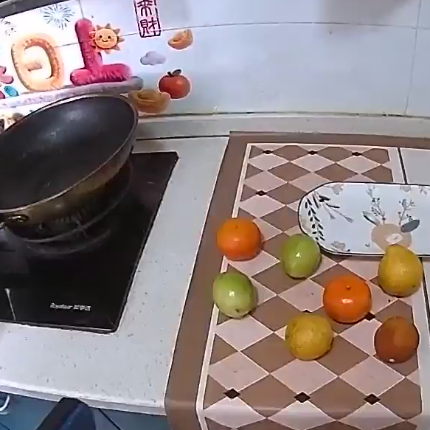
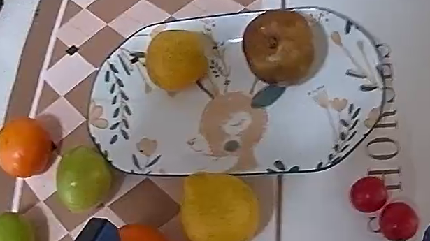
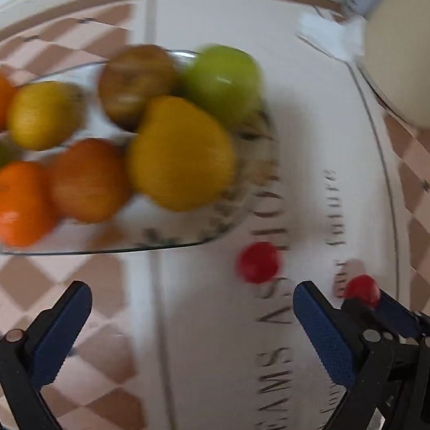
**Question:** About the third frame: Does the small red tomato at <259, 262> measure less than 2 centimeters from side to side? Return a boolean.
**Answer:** false

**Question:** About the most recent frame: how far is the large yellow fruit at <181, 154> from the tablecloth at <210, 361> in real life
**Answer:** The tablecloth at <210, 361> and the large yellow fruit at <181, 154> are 15.3 centimeters apart.

